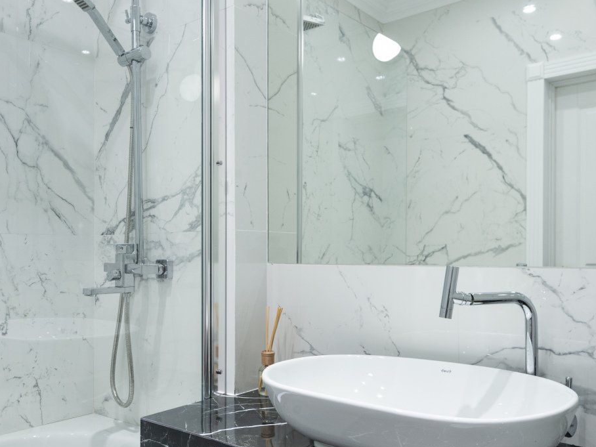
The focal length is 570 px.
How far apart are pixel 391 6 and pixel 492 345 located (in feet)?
3.12

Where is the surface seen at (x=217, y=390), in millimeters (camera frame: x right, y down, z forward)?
(-245, 511, 1673)

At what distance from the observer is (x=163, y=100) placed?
5.49 ft

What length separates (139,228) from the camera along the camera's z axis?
1.59 m

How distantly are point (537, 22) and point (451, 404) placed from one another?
2.95ft

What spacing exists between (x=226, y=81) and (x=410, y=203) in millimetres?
659

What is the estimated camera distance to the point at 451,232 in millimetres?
1457

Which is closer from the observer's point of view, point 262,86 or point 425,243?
point 425,243

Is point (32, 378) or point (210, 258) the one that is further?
point (210, 258)

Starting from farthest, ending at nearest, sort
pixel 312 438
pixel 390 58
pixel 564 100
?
pixel 390 58 → pixel 564 100 → pixel 312 438

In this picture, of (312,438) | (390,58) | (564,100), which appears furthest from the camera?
(390,58)

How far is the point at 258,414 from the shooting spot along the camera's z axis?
4.69 feet

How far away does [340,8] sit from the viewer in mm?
1751

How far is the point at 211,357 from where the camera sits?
5.34 feet

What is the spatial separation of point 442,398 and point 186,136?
101 centimetres

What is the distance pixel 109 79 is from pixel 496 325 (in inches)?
46.8

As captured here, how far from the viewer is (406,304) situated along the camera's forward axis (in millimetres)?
1491

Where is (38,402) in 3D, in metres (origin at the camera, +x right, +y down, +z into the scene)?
(-0.65, 0.45, 1.36)

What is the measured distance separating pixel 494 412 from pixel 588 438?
0.20 meters

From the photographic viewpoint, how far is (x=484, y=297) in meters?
1.19

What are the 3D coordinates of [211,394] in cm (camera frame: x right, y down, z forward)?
(-25, 51, 162)

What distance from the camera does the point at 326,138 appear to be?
1.78 meters
